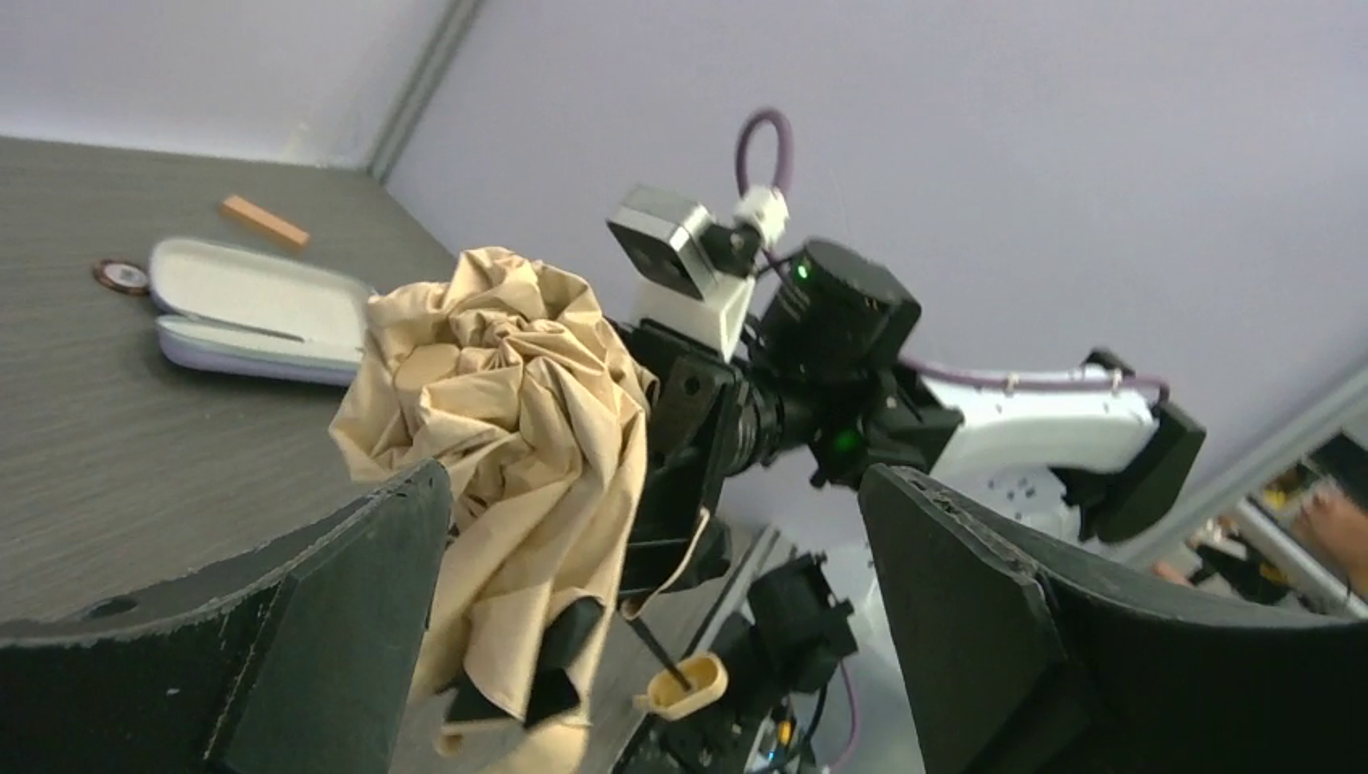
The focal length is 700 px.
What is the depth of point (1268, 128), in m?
0.639
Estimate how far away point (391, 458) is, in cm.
22.4
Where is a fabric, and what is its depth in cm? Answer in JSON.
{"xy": [500, 387], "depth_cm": 21.0}
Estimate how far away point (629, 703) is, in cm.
54.1
